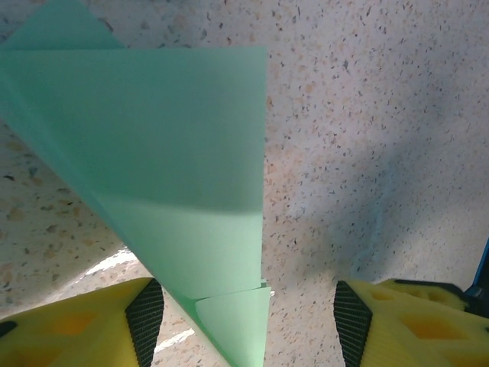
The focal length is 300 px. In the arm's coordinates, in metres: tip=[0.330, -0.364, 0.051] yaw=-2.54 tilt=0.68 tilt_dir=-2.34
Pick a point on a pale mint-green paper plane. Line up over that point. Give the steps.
Pale mint-green paper plane: pixel (153, 133)
Where the gripper would land: (195, 246)
Gap right in the picture ~ -0.012 m
Gap up in the picture ~ 0.046 m
Picture right, in the arm's axes = (cos(yaw), sin(yaw)) = (cos(-2.54), sin(-2.54)) = (-0.824, -0.566)
Picture up, in the arm's axes = (-sin(yaw), cos(yaw)) = (0.566, -0.824)
Move = gap right * picture right + gap up * picture up = -0.012 * (-0.824, -0.566) + 0.046 * (0.566, -0.824) = (0.036, -0.031) m
Goal = tip + move = (0.330, -0.364) + (0.036, -0.031) = (0.366, -0.395) m
Length of the move = sqrt(0.036**2 + (-0.031)**2) = 0.048 m
Lined up before the move (within 0.02 m)? 0.048 >= 0.02, so no
